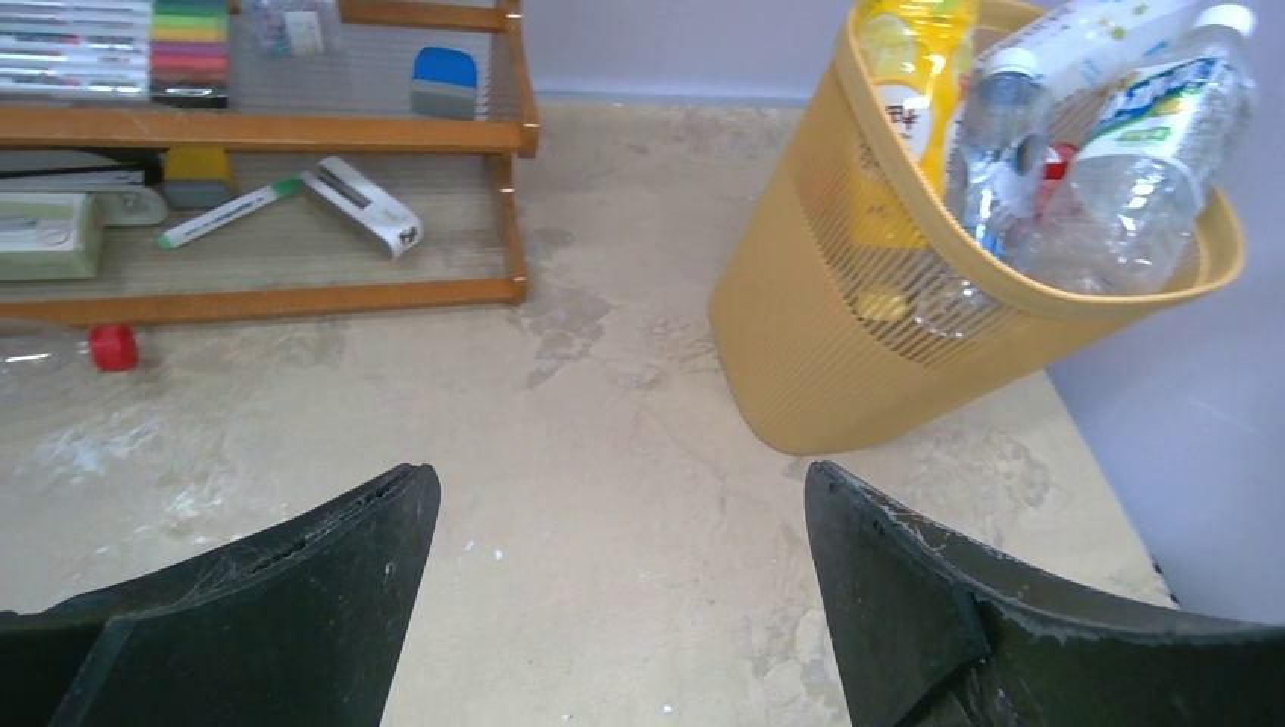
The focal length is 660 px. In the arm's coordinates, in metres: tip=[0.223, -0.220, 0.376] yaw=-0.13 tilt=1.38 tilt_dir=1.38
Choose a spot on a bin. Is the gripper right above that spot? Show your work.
Bin: pixel (844, 374)
Going straight down, the gripper lands at: (494, 660)
Gap right in the picture ≈ 0.209 m
Gap up in the picture ≈ 0.175 m
Picture right, in the arm's axes = (cos(yaw), sin(yaw)) = (cos(-0.13), sin(-0.13)) = (0.992, -0.130)
Picture up, in the arm's axes = (-sin(yaw), cos(yaw)) = (0.130, 0.992)
Move = gap right * picture right + gap up * picture up = 0.209 * (0.992, -0.130) + 0.175 * (0.130, 0.992) = (0.230, 0.146) m
Goal = tip + move = (0.223, -0.220) + (0.230, 0.146) = (0.453, -0.074) m
Length of the move = sqrt(0.230^2 + 0.146^2) = 0.272 m
Lined up (within 0.02 m)? 0.272 >= 0.02, so no
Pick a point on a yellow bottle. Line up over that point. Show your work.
Yellow bottle: pixel (912, 31)
Going straight down, the gripper lands at: (494, 660)
Gap right in the picture ≈ 0.165 m
Gap up in the picture ≈ 0.286 m
Picture right, in the arm's axes = (cos(yaw), sin(yaw)) = (cos(-0.13), sin(-0.13)) = (0.992, -0.130)
Picture up, in the arm's axes = (-sin(yaw), cos(yaw)) = (0.130, 0.992)
Move = gap right * picture right + gap up * picture up = 0.165 * (0.992, -0.130) + 0.286 * (0.130, 0.992) = (0.201, 0.262) m
Goal = tip + move = (0.223, -0.220) + (0.201, 0.262) = (0.424, 0.042) m
Length of the move = sqrt(0.201^2 + 0.262^2) = 0.330 m
Lined up before moving (within 0.02 m)? 0.330 >= 0.02, so no
